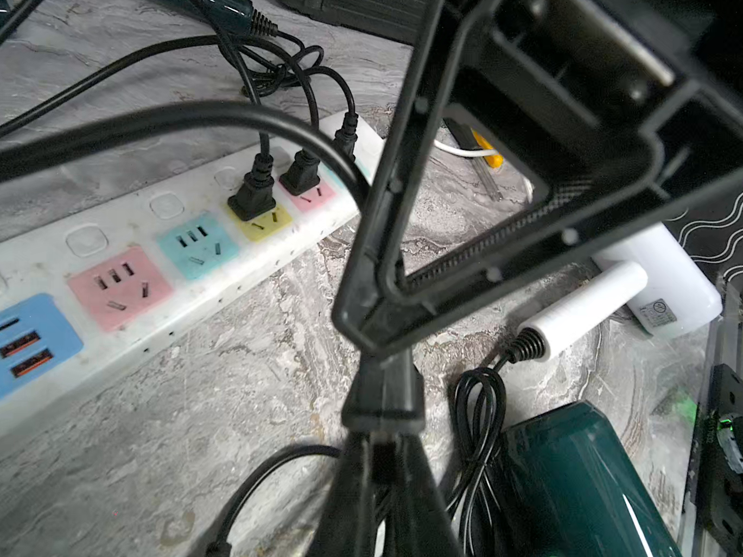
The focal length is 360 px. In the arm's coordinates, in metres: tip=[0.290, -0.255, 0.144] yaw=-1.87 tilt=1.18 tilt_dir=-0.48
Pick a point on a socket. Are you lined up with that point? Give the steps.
Socket: at (121, 288)
Spot straight below the gripper: (282, 498)
Error right in the image ≈ -0.101 m
Error up in the image ≈ 0.076 m
Image right, in the arm's axes = (cos(yaw), sin(yaw)) = (cos(-1.87), sin(-1.87)) = (-0.295, -0.956)
Image up, in the arm's axes = (-sin(yaw), cos(yaw)) = (0.956, -0.295)
Move = error right × image right + error up × image up = -0.101 × (-0.295, -0.956) + 0.076 × (0.956, -0.295) = (0.102, 0.074) m
New position = tip + move = (0.290, -0.255) + (0.102, 0.074) = (0.392, -0.181) m
Length of the move = √(0.102² + 0.074²) = 0.126 m
Lined up (within 0.02 m)? 0.126 ≥ 0.02, so no
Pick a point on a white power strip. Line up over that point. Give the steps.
White power strip: at (16, 329)
Spot straight below the gripper: (282, 498)
Error right in the image ≈ -0.130 m
Error up in the image ≈ 0.050 m
Image right, in the arm's axes = (cos(yaw), sin(yaw)) = (cos(-1.87), sin(-1.87)) = (-0.295, -0.956)
Image up, in the arm's axes = (-sin(yaw), cos(yaw)) = (0.956, -0.295)
Move = error right × image right + error up × image up = -0.130 × (-0.295, -0.956) + 0.050 × (0.956, -0.295) = (0.086, 0.110) m
New position = tip + move = (0.290, -0.255) + (0.086, 0.110) = (0.376, -0.145) m
Length of the move = √(0.086² + 0.110²) = 0.140 m
Lined up to begin with (within 0.02 m)? 0.140 ≥ 0.02, so no
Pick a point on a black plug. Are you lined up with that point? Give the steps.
Black plug: at (251, 202)
Spot straight below the gripper: (282, 498)
Error right in the image ≈ -0.054 m
Error up in the image ≈ 0.137 m
Image right, in the arm's axes = (cos(yaw), sin(yaw)) = (cos(-1.87), sin(-1.87)) = (-0.295, -0.956)
Image up, in the arm's axes = (-sin(yaw), cos(yaw)) = (0.956, -0.295)
Move = error right × image right + error up × image up = -0.054 × (-0.295, -0.956) + 0.137 × (0.956, -0.295) = (0.147, 0.011) m
New position = tip + move = (0.290, -0.255) + (0.147, 0.011) = (0.437, -0.244) m
Length of the move = √(0.147² + 0.011²) = 0.147 m
Lined up (within 0.02 m)? 0.147 ≥ 0.02, so no
